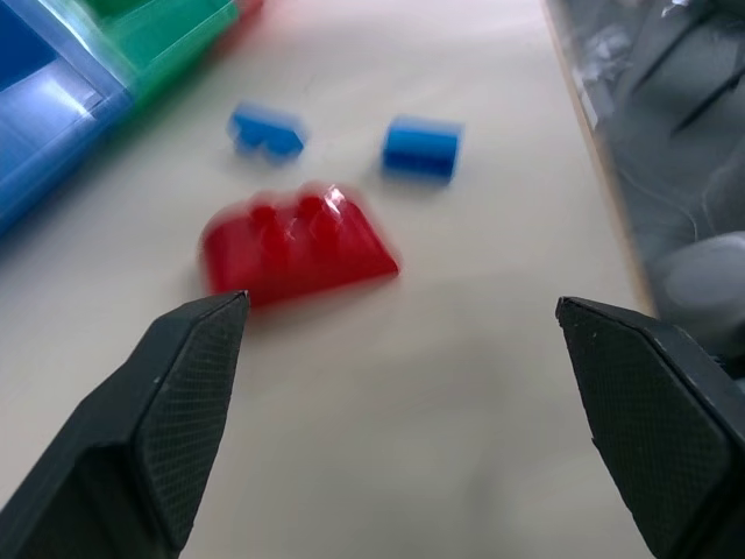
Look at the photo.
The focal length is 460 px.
To pick up the red block at 291,247, how wide is it across?
Answer:
3.4 cm
Please tell me how long the red block at 291,247 is.
Answer:
5.7 cm
Which of the blue block at 420,146 or the red block at 291,247 is the shorter distance from the camera?
Answer:
the red block
Give me the depth of the small blue studded plastic brick at 257,127.
Answer:
20.9 cm
Checking: how far is the small blue studded plastic brick at 257,127 from the blue block at 420,146?
Answer:
7.5 cm
